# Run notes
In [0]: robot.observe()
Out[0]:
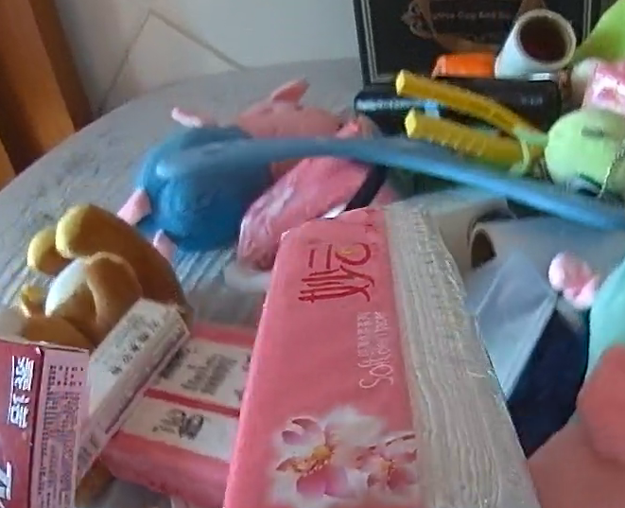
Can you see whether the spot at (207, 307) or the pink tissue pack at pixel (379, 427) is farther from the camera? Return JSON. {"answer": "spot at (207, 307)"}
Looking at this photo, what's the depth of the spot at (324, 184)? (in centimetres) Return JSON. {"answer_cm": 34.5}
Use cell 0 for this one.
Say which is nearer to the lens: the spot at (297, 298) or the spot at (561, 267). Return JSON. {"answer": "spot at (297, 298)"}
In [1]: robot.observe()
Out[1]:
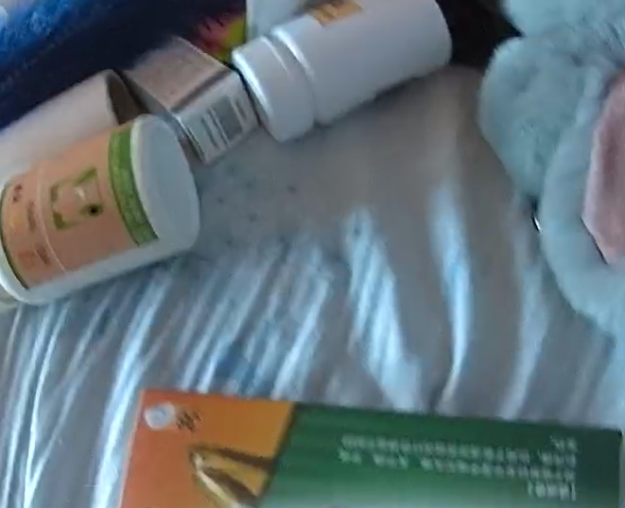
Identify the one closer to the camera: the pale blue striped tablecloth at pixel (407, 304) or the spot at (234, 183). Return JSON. {"answer": "pale blue striped tablecloth at pixel (407, 304)"}
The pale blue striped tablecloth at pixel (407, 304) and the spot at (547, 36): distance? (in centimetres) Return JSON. {"answer_cm": 10.3}
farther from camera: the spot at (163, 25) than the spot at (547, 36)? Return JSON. {"answer": true}
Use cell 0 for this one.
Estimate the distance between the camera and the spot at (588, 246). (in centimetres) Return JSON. {"answer_cm": 27.2}
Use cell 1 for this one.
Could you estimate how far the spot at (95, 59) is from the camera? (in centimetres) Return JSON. {"answer_cm": 23.3}
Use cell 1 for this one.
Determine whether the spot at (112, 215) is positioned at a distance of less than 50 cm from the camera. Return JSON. {"answer": true}
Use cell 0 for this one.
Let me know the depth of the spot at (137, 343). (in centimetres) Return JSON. {"answer_cm": 26.1}
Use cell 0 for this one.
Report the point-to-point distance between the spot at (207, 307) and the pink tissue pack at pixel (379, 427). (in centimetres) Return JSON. {"answer_cm": 31.7}
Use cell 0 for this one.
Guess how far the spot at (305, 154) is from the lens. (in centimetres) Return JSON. {"answer_cm": 32.3}
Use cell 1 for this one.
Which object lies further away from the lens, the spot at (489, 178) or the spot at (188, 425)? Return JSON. {"answer": "spot at (489, 178)"}
